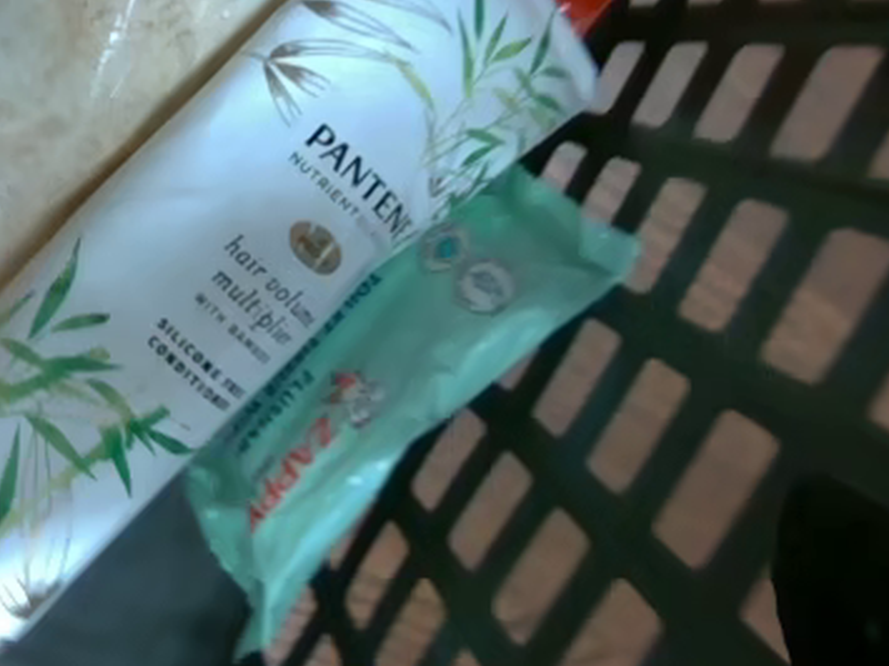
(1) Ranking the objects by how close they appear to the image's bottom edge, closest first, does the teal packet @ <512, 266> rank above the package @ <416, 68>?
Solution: yes
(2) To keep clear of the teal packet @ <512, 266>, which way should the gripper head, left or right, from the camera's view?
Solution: left
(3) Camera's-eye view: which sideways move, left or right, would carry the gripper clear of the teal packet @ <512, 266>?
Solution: left
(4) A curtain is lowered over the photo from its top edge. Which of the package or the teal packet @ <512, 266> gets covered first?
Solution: the package
